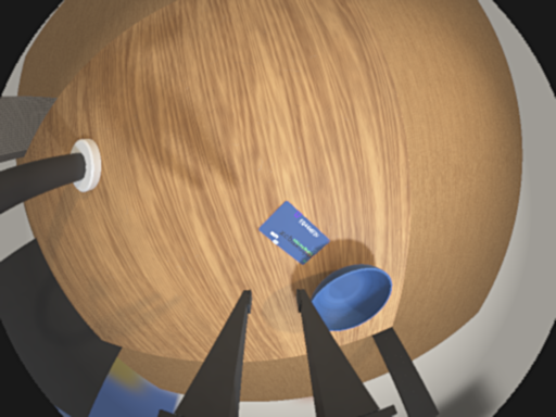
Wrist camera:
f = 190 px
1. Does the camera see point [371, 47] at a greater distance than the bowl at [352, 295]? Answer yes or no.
No
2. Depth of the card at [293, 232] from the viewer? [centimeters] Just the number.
24.2
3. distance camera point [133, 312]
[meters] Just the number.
0.296
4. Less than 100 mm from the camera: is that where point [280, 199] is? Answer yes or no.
No
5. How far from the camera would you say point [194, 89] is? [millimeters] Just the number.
181
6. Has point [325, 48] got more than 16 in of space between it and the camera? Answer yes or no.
No
